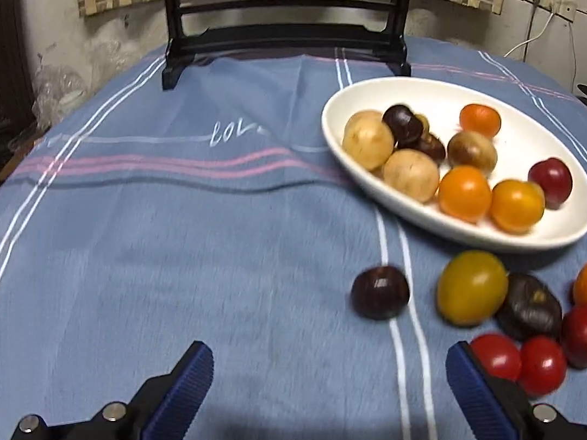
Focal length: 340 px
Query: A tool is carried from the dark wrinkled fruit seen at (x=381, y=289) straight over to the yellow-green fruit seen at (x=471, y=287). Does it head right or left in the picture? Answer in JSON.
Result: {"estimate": "right"}
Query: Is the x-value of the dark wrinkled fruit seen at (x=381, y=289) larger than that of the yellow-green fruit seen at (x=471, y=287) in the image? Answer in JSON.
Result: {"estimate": "no"}
